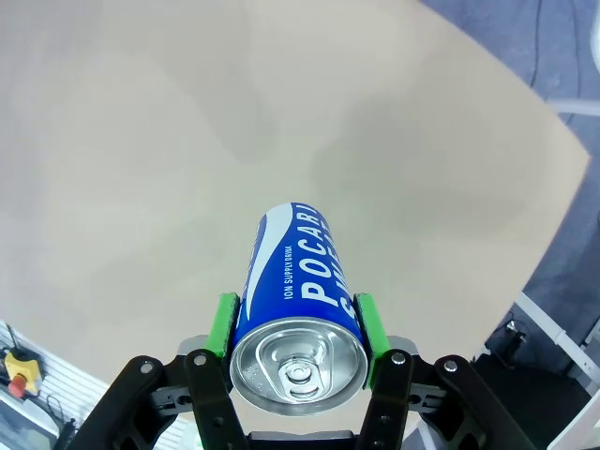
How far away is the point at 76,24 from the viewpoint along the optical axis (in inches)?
10.37

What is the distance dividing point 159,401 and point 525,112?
408 mm

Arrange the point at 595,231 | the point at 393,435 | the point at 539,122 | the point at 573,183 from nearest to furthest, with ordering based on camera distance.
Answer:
the point at 393,435, the point at 539,122, the point at 573,183, the point at 595,231

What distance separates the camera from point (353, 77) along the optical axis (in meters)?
0.29

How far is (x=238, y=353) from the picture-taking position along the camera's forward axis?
10.9 centimetres

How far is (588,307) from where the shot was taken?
4.768 feet

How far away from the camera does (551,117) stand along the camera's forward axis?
1.003 feet

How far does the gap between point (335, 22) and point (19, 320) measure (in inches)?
22.70

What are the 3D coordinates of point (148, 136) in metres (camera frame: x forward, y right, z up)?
(0.306, -0.151, 0.094)

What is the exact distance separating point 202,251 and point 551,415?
5.151 feet

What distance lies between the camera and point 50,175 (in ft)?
1.03

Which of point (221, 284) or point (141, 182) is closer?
point (141, 182)

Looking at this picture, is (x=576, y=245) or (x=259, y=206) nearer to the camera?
(x=259, y=206)

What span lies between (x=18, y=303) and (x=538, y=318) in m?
1.62

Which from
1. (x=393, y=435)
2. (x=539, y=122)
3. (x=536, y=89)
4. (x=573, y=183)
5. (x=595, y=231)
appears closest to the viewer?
(x=393, y=435)

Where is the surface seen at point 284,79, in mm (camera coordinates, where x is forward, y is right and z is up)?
(294, -15, 141)

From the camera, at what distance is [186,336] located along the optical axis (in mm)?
380

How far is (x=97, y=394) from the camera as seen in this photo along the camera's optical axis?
58.8cm

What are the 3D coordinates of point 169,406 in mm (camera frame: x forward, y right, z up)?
(95, -43, -57)

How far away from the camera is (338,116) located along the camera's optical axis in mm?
306

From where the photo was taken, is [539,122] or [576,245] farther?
[576,245]

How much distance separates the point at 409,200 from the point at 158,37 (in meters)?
0.30

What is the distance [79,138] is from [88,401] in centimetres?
62.3
